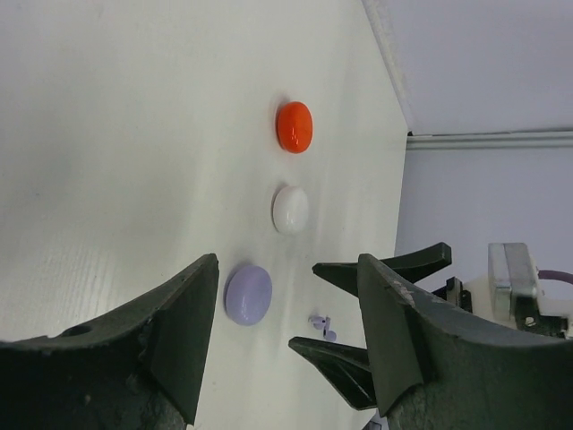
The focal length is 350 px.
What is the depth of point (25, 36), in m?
0.14
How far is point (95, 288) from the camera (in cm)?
17.9
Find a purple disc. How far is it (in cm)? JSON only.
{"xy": [249, 290], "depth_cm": 27.4}
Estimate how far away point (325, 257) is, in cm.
45.9
